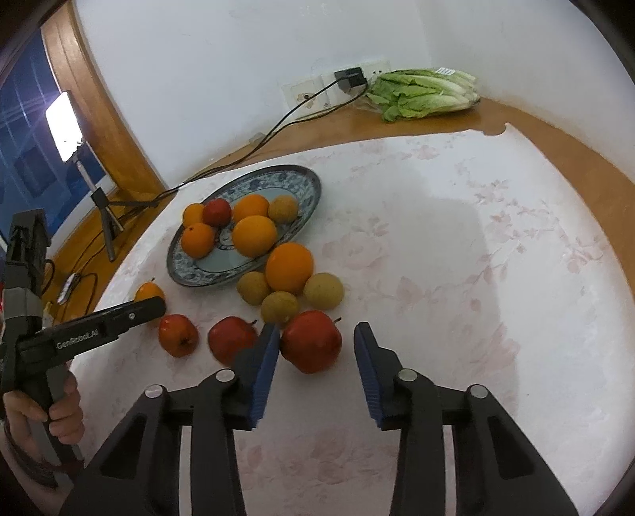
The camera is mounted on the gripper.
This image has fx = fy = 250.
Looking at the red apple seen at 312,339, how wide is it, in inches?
1.2 in

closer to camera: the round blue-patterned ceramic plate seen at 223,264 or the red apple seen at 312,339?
The red apple

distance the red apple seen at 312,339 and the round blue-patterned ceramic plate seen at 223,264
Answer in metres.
0.131 m

